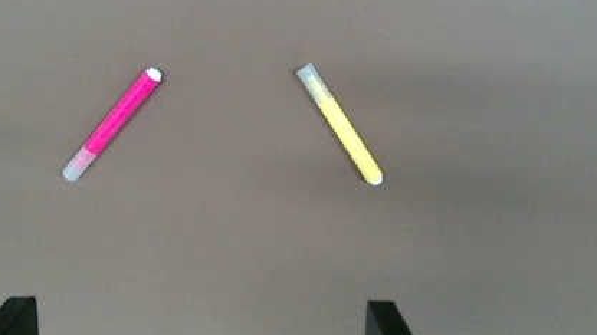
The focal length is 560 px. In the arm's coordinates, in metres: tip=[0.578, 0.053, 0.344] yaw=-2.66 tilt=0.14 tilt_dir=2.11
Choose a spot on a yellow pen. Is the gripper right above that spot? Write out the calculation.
Yellow pen: pixel (334, 115)
Spot straight below the gripper: (224, 79)
Offset right in the image ≈ 0.098 m
Offset up in the image ≈ -0.032 m
Image right, in the arm's axes = (cos(yaw), sin(yaw)) = (cos(-2.66), sin(-2.66)) = (-0.886, -0.463)
Image up, in the arm's axes = (-sin(yaw), cos(yaw)) = (0.463, -0.886)
Move = offset right × image right + offset up × image up = 0.098 × (-0.886, -0.463) + (-0.032) × (0.463, -0.886) = (-0.102, -0.017) m
Target = tip + move = (0.578, 0.053) + (-0.102, -0.017) = (0.476, 0.036) m
Length of the move = √((-0.102)² + (-0.017)²) = 0.103 m
Lined up (within 0.02 m)? 0.103 ≥ 0.02, so no
